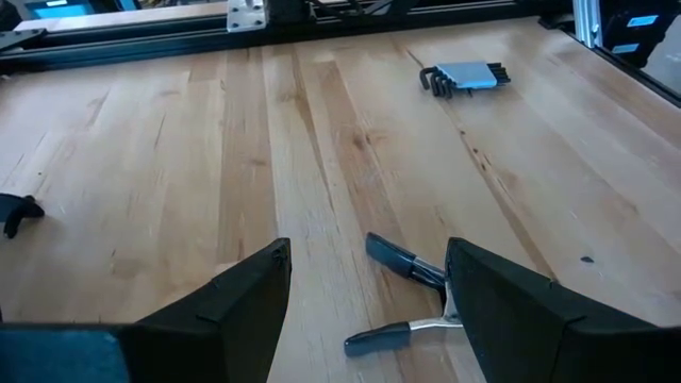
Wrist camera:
The distance between the camera and the blue-handled pliers @ x=381, y=339 comes out to 18.6 centimeters.
The picture puts pixel x=392, y=29 at a depth of 47.2 centimeters.
Pixel x=321, y=306 is at a depth of 21.4 centimeters.
In camera coordinates, pixel x=94, y=221 has a depth of 26.3 centimeters.
Comparing how far pixel x=411, y=339 and pixel x=289, y=110 are from the camera, the nearer is pixel x=411, y=339.
Pixel x=192, y=306 appears at a camera distance of 6.2 centimeters.
